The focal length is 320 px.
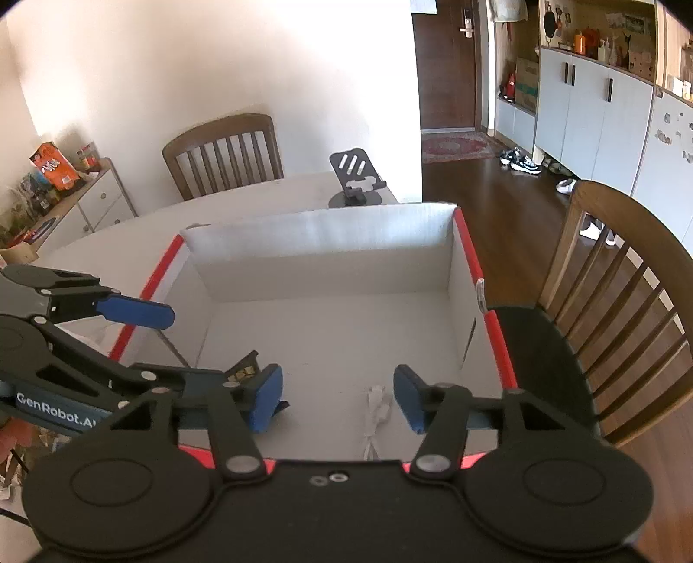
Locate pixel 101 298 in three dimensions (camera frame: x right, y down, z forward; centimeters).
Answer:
(-14.2, 0.1, 15.5)

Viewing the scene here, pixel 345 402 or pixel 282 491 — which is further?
pixel 345 402

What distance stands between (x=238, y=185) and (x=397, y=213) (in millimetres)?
1095

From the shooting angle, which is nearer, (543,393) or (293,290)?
(293,290)

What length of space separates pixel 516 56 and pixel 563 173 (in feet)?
3.55

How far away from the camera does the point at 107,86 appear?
2.645 ft

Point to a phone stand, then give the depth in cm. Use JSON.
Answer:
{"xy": [356, 180], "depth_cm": 43.6}

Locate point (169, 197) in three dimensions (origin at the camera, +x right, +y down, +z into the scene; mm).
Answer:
(-743, -430, 1227)

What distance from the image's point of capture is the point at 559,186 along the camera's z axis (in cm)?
175.4

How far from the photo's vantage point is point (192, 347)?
0.31 meters

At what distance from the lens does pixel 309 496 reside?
0.160ft

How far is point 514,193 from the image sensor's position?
5.996ft

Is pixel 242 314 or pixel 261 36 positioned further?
pixel 261 36

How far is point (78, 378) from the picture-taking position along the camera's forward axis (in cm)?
8.4

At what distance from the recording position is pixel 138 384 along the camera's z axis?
110 mm

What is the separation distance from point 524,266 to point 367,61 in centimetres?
115.4

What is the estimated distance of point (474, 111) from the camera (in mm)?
2492

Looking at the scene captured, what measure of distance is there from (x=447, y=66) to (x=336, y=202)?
2.66m
